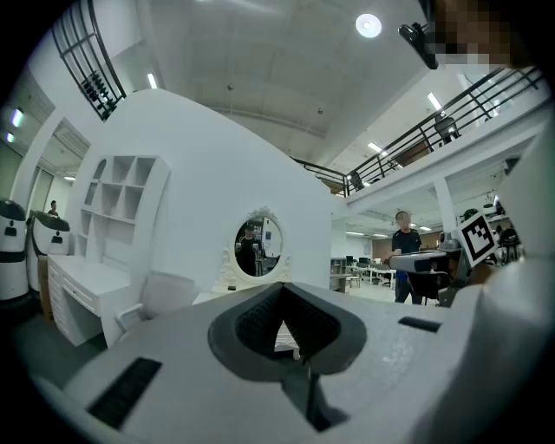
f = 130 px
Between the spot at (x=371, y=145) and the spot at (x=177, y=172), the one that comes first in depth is the spot at (x=177, y=172).
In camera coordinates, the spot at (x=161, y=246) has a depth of 0.95 meters.
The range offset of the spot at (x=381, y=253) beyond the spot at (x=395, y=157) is 3.04 meters.
